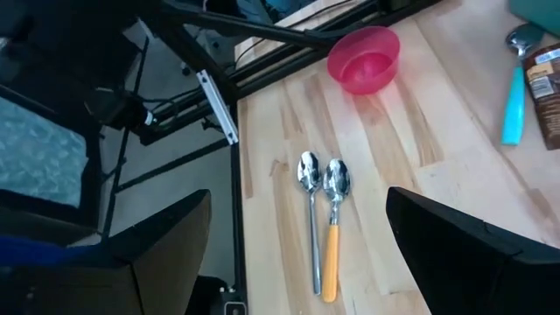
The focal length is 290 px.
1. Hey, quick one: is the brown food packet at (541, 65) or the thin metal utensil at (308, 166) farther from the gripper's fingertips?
brown food packet
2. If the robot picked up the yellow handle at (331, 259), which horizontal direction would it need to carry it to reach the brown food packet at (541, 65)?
right
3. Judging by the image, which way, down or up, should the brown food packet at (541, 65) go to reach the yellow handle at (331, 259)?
down
